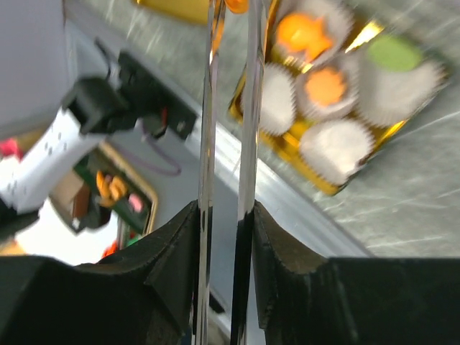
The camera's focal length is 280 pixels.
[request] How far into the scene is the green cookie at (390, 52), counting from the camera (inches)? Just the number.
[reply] 9.6
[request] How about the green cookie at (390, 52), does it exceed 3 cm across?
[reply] yes
